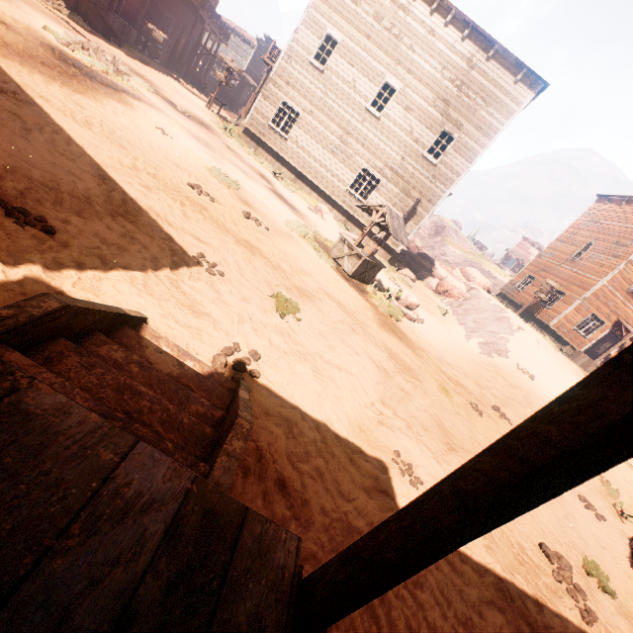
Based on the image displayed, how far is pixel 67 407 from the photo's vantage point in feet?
3.79

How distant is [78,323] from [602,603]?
742 cm

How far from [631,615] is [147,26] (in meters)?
35.3

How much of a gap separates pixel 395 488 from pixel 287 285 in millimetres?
3816

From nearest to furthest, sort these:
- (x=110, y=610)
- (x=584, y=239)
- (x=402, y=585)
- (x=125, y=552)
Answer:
1. (x=110, y=610)
2. (x=125, y=552)
3. (x=402, y=585)
4. (x=584, y=239)

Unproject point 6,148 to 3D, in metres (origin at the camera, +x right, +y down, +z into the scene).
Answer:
(-3.64, -1.97, 3.71)

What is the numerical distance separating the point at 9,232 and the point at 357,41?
20.0 m

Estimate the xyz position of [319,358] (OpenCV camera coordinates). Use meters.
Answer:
(0.05, 0.62, 4.69)

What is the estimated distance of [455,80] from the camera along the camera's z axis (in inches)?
631

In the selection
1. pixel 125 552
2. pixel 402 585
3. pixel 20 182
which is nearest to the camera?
pixel 125 552

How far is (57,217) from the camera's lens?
11.2ft

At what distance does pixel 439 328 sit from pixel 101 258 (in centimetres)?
1274

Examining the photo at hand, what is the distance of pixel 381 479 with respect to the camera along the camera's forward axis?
3.45m

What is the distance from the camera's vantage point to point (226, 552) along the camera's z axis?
1.14m

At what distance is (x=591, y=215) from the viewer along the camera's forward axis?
25.3 metres

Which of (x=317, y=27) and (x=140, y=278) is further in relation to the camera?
(x=317, y=27)

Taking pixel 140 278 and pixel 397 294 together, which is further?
pixel 397 294

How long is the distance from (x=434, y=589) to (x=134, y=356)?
3.19 m

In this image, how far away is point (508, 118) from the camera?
15922mm

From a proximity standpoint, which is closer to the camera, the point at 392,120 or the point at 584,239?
the point at 392,120

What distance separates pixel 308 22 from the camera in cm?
1683

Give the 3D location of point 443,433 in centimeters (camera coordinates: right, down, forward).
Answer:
(219, 202, 545)

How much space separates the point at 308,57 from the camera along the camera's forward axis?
17.3 meters
